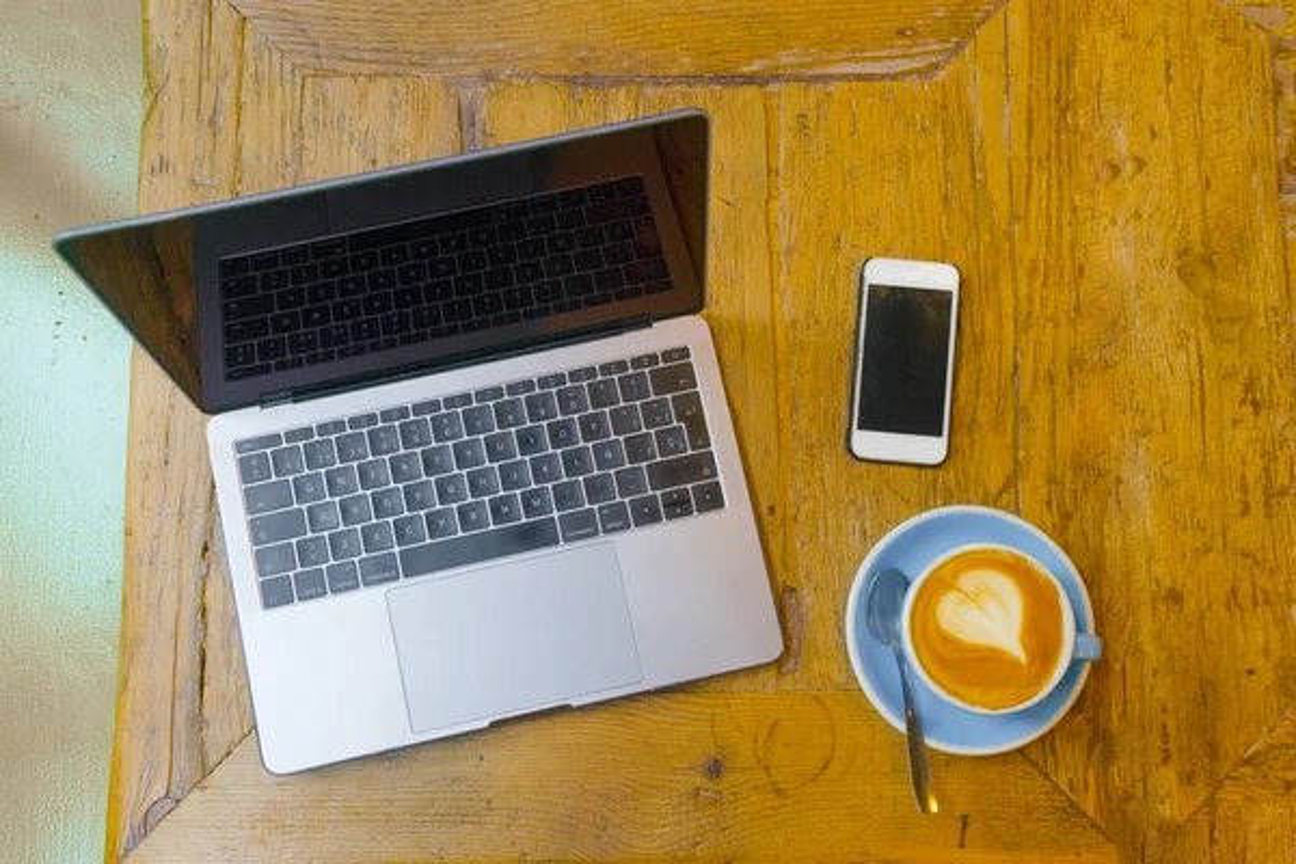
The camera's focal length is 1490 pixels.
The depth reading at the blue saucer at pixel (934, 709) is 84.5 centimetres.
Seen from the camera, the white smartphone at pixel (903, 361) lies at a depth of 87.9 centimetres.
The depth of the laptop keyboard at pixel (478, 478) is 86.3 centimetres.
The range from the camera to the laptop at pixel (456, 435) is 86.6 centimetres.
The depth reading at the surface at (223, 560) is 87.6 centimetres.
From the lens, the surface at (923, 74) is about 90.0 centimetres away.
